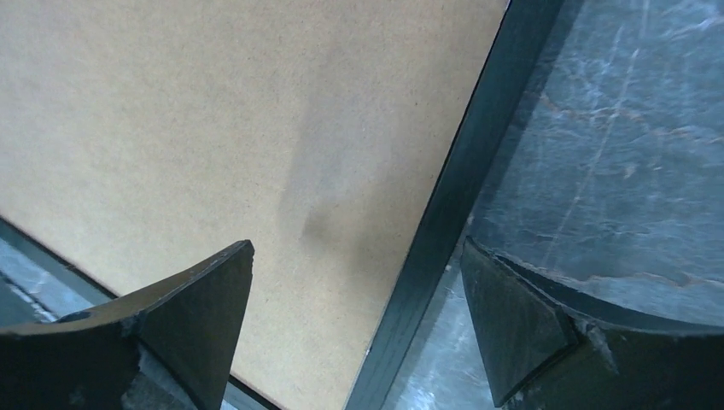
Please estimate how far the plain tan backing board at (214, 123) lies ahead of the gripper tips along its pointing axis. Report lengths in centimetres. 6.4
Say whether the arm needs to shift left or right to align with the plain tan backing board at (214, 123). left
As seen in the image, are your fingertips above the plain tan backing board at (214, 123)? no
